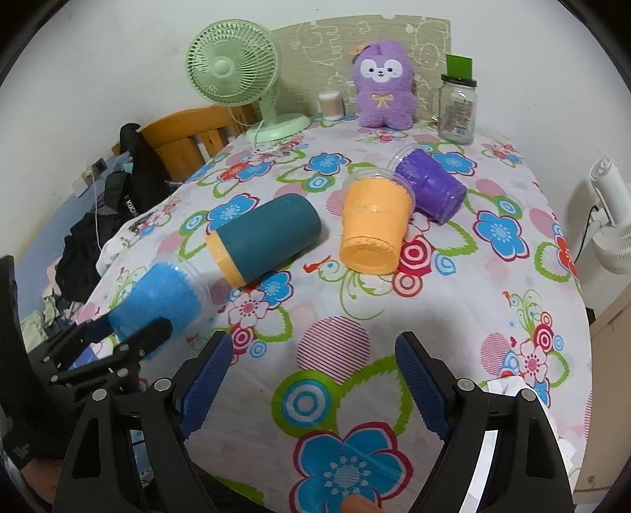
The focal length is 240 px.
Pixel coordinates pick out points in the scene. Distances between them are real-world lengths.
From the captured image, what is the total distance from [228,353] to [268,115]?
0.59m

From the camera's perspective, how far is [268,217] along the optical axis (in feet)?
0.74

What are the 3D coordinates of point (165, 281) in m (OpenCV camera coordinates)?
(-0.125, 0.009, 0.177)

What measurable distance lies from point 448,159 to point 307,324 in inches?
14.13

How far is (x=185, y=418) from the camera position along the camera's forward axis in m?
0.06

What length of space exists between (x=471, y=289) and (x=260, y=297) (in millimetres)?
205

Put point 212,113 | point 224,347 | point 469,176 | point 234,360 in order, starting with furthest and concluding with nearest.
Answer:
point 212,113, point 469,176, point 234,360, point 224,347

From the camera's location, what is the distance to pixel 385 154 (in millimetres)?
372

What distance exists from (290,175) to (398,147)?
0.665 feet

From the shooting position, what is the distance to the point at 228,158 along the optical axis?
19.16 inches

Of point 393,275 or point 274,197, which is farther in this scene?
point 274,197

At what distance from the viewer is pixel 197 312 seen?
7.84 inches

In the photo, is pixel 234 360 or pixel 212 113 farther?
pixel 212 113

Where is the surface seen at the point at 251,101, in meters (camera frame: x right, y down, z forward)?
(-0.137, -0.370, 0.428)

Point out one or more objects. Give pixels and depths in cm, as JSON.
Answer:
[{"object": "flowered tablecloth", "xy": [354, 343], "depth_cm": 18.8}, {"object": "green fan", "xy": [236, 78], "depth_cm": 35.6}, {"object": "orange cup", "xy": [374, 232], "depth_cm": 18.9}, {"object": "purple cup", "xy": [427, 187], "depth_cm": 22.6}, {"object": "blue cup", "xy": [158, 301], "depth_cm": 16.9}]

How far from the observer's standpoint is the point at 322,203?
30.9 centimetres

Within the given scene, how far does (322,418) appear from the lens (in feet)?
0.51

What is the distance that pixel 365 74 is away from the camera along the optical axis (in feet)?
1.26
